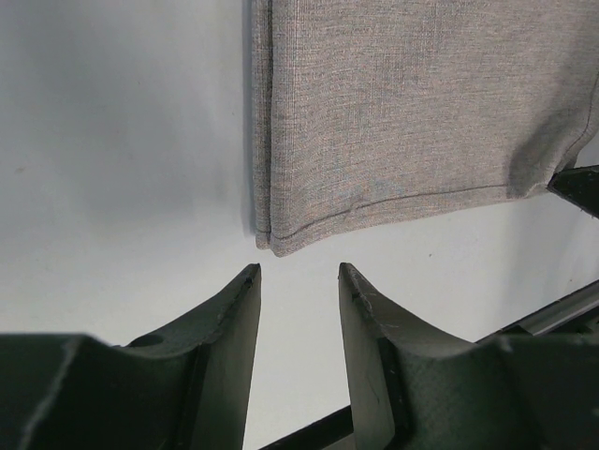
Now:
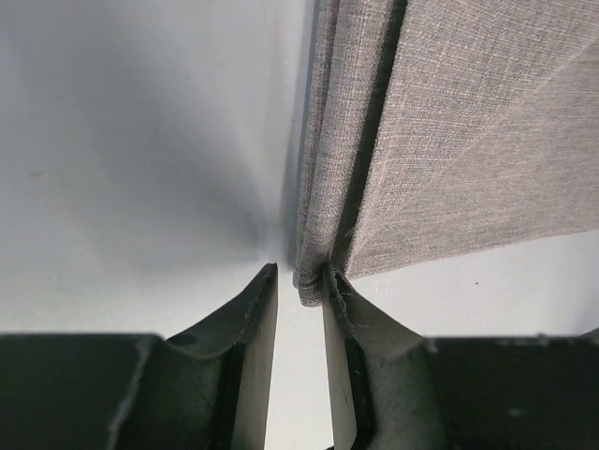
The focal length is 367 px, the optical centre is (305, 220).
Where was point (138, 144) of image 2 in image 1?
[109, 119]
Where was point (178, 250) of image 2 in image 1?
[151, 215]
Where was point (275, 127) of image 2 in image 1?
[227, 102]
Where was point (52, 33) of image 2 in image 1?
[31, 26]
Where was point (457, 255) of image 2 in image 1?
[409, 219]
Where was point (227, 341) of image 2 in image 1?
on the gripper
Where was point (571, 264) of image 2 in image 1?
[525, 231]
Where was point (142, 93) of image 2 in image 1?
[110, 75]
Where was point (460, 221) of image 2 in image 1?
[407, 187]
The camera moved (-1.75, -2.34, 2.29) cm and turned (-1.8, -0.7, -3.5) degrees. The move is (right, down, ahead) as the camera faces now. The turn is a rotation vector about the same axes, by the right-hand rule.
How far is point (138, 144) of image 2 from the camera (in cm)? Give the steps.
In image 1: (109, 119)
Lens distortion: small
Corrected for the turn = (109, 119) rotated by (1.8, 0.7, 3.5) degrees = (120, 95)
Disparity in y = 95 - 144 = -49 px
Pixels from centre = 95 - 220 = -125 px
Depth = (focal length * move down - pixels from centre * move ahead) / disparity = (367 * (-2.34) - (-125) * 2.29) / (-49) = (-858.78 - (-286.25)) / (-49) = -572.53 / (-49) = 11.7 cm
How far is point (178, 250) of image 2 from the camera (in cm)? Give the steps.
In image 1: (151, 215)
Lens distortion: small
Corrected for the turn = (151, 215) rotated by (1.8, 0.7, 3.5) degrees = (157, 194)
Disparity in y = 194 - 250 = -56 px
Pixels from centre = 194 - 220 = -26 px
Depth = (focal length * move down - pixels from centre * move ahead) / disparity = (367 * (-2.34) - (-26) * 2.29) / (-56) = (-858.78 - (-59.54)) / (-56) = -799.24 / (-56) = 14.3 cm
